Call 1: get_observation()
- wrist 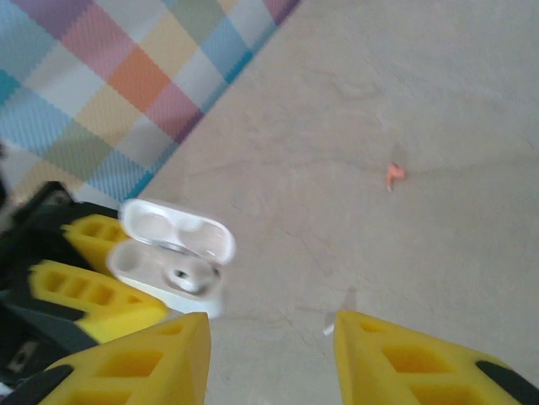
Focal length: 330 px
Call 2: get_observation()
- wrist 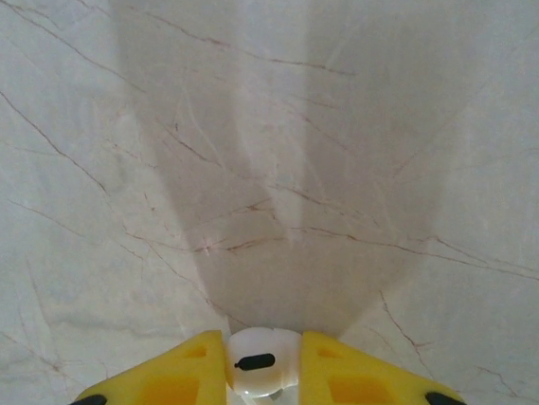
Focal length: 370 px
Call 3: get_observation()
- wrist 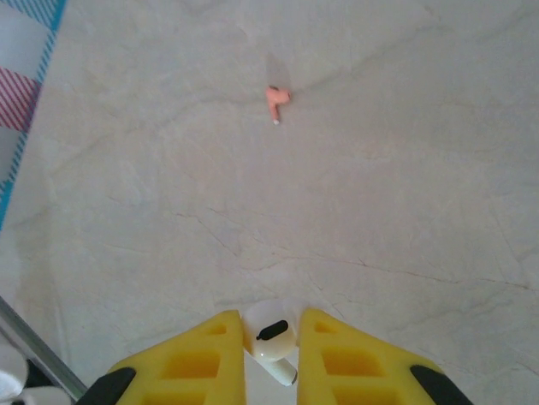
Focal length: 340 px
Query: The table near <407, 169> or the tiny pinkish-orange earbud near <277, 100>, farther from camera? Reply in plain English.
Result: The more distant is the tiny pinkish-orange earbud.
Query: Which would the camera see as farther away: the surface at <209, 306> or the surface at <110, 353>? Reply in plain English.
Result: The surface at <110, 353> is more distant.
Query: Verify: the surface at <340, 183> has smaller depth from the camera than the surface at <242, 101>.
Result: Yes.
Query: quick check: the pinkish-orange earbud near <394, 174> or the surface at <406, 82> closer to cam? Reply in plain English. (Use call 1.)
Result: The closer one is the pinkish-orange earbud near <394, 174>.
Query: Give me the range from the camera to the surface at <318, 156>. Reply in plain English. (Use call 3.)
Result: It's roughly 27.5 centimeters from the lens.
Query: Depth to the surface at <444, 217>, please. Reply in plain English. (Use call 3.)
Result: About 22.7 centimeters from the camera.
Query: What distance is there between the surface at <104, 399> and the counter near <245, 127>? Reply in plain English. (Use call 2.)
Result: ~5.7 centimeters
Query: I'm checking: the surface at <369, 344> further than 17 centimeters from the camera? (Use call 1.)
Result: No.
